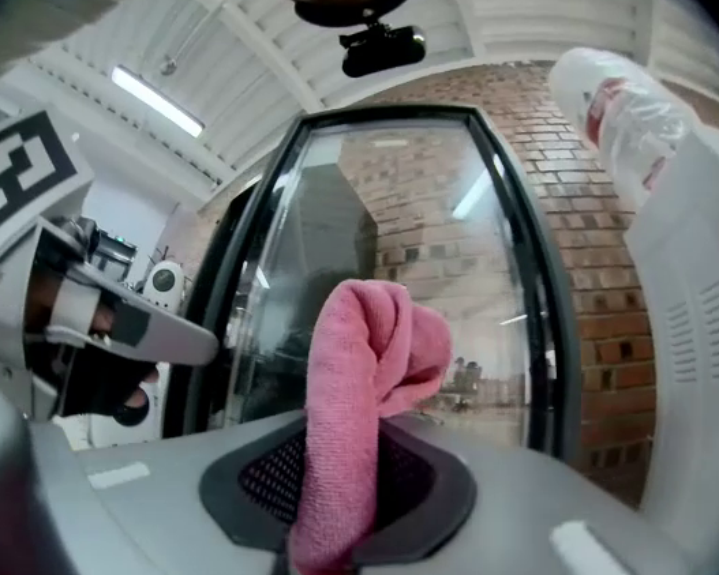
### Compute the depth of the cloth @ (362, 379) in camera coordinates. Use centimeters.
About 8.5 centimeters.

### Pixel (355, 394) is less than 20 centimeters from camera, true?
yes

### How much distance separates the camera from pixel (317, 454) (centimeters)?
Around 6.6 centimeters.

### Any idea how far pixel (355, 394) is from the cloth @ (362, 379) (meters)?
The distance is about 0.008 meters.

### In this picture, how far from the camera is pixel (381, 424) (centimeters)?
Somewhere near 8.2 centimeters.

